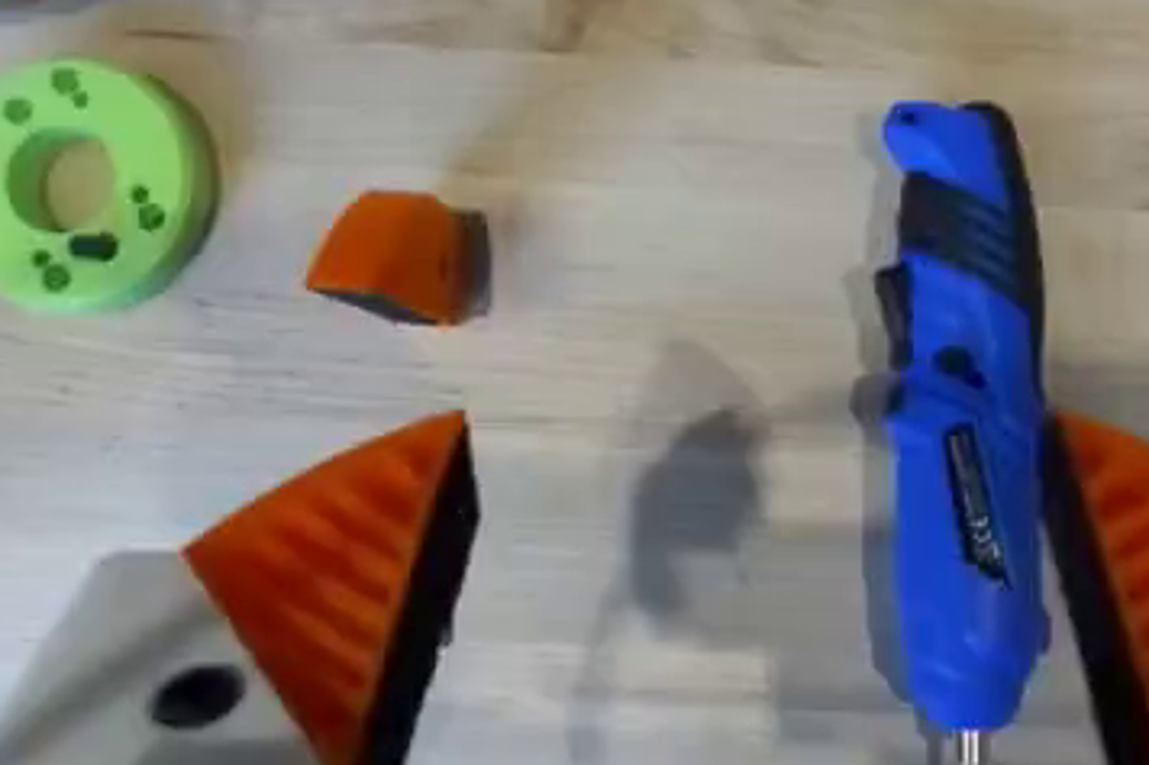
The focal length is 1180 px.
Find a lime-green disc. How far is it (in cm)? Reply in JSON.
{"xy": [98, 266], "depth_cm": 40.3}
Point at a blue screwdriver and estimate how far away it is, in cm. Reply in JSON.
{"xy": [960, 288], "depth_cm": 37.8}
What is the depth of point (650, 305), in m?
0.418
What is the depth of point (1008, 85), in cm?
42.0
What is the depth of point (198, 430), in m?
0.419
